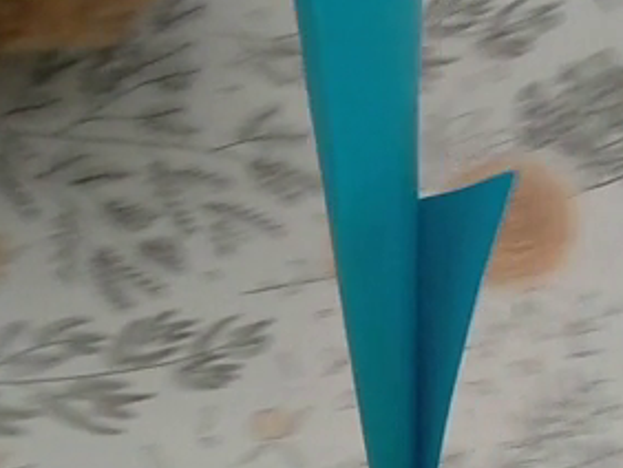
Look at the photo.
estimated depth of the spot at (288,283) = 271 mm.
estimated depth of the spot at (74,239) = 275 mm.
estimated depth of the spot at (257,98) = 284 mm.
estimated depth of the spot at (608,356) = 265 mm.
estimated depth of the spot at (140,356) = 267 mm.
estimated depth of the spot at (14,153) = 281 mm.
